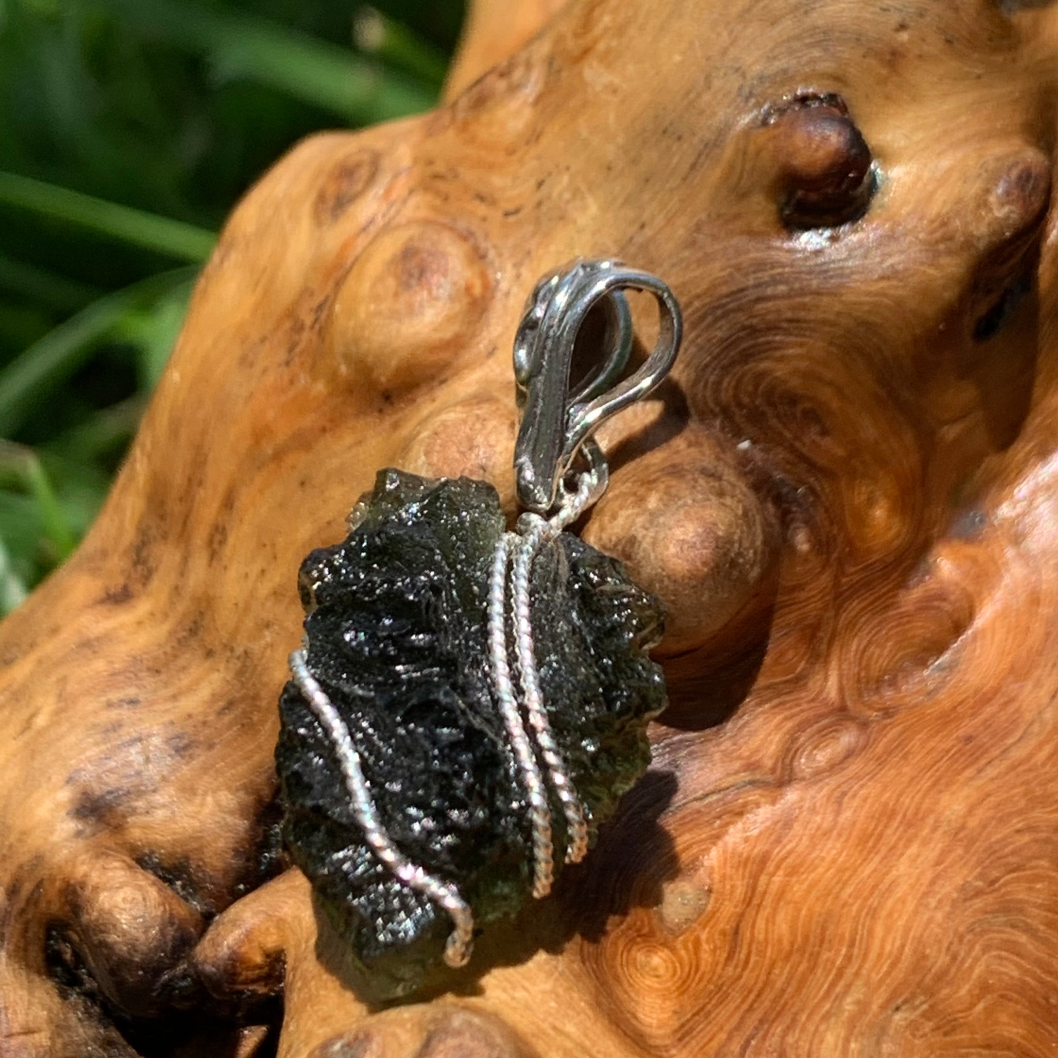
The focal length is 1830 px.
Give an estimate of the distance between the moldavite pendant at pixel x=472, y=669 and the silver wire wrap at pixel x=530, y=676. About 3 mm.
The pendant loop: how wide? About 7 mm.
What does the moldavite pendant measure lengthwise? About 32 mm.
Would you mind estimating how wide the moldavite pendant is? About 15 mm.
